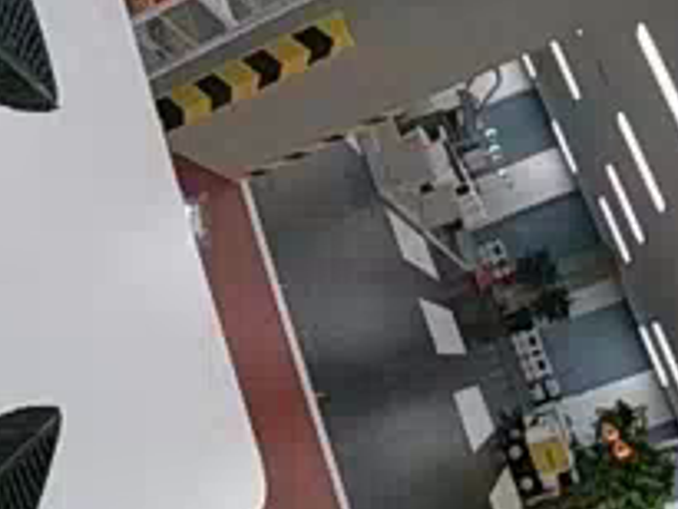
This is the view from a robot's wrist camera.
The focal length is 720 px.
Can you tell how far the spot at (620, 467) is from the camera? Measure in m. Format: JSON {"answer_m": 8.38}
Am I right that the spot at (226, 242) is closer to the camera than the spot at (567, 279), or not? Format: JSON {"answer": true}
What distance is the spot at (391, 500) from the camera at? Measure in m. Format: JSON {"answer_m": 3.64}
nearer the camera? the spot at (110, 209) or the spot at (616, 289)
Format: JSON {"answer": "spot at (110, 209)"}
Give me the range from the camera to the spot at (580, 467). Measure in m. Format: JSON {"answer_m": 8.60}
